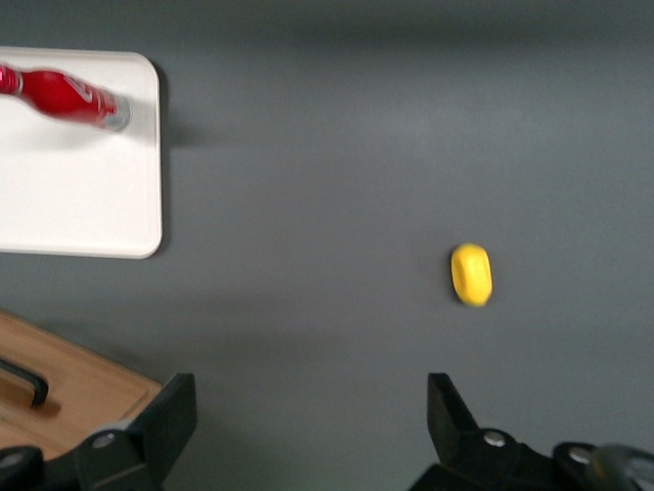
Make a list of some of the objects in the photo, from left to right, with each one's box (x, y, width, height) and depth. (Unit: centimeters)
- red bottle: [0, 64, 131, 67], 39.6 cm
- white tray: [0, 47, 161, 212], 53.3 cm
- wooden drawer box: [0, 311, 161, 148], 47.2 cm
- yellow object: [451, 243, 42, 64], 51.2 cm

